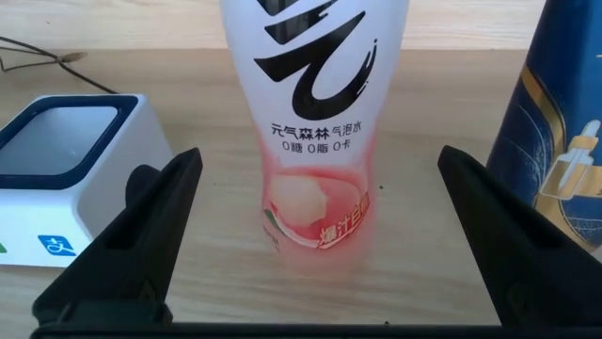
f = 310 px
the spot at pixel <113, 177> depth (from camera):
18 centimeters
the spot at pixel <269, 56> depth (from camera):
8 centimeters
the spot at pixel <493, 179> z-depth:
10 centimeters
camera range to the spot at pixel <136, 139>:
20 centimeters
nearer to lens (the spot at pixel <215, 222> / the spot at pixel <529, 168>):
the spot at pixel <529, 168>
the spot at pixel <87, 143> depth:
19 centimeters
